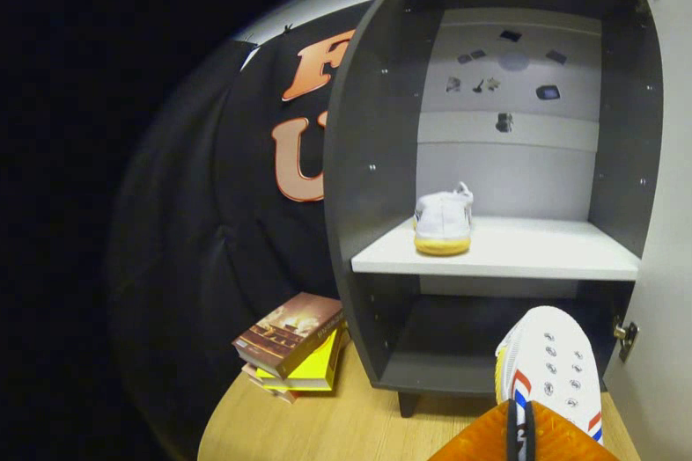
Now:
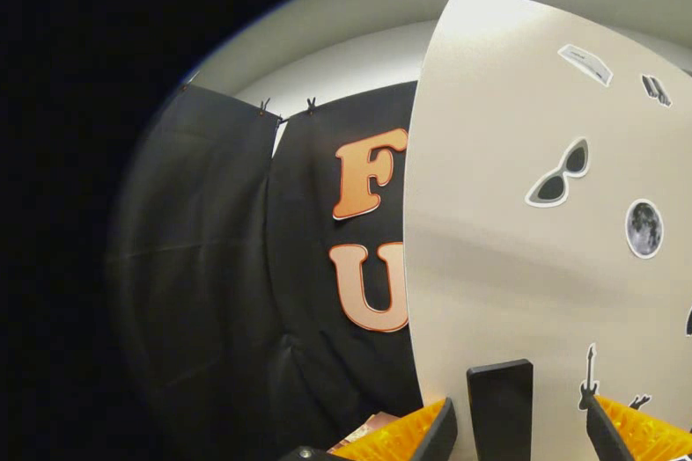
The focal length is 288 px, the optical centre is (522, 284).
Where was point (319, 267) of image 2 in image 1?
[258, 157]
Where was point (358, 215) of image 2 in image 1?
[307, 92]
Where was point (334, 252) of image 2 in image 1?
[276, 130]
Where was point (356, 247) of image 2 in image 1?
[298, 120]
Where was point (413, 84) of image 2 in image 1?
out of view
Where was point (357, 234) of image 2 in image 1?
[300, 110]
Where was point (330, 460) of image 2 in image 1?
on the gripper
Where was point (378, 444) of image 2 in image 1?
moved
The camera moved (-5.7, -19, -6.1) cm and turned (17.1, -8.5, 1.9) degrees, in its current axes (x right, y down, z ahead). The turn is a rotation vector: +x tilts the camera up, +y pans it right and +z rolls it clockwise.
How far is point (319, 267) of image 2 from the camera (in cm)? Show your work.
Same point in image 1: (258, 157)
Lens distortion: too large to triangulate
Depth by eye ≈ 74.8 cm
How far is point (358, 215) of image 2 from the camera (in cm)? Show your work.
Same point in image 1: (307, 92)
Lens distortion: too large to triangulate
Depth by eye ≈ 70.8 cm
